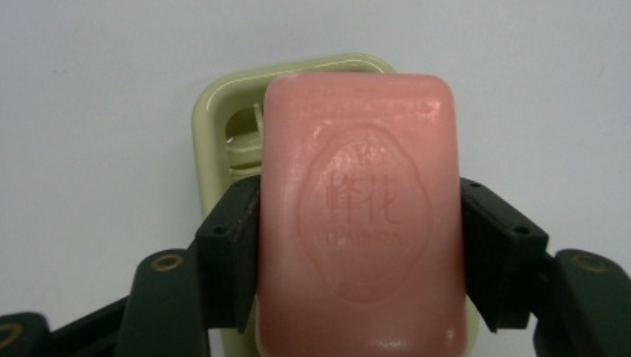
> Compared with the pale green soap dish near (x=216, y=112), is the pink soap bar near (x=362, y=150) farther from the camera?
no
> Can you estimate how far the pale green soap dish near (x=216, y=112) is from the spot at pixel (x=451, y=291) in centimetres? No need to be exact. Write numbers in words.
ten centimetres
> Distance of the spot at pixel (x=389, y=210) from the lens in centimetres? No need to be exact. Write numbers in words.
eight centimetres
> i need the depth for the spot at pixel (x=176, y=158)
Answer in centimetres. No need to be exact. Write numbers in words.
fifteen centimetres
> What distance is the spot at pixel (x=377, y=343) from the camera at in centimetres? No need to be exact. Write numbers in words.
eight centimetres
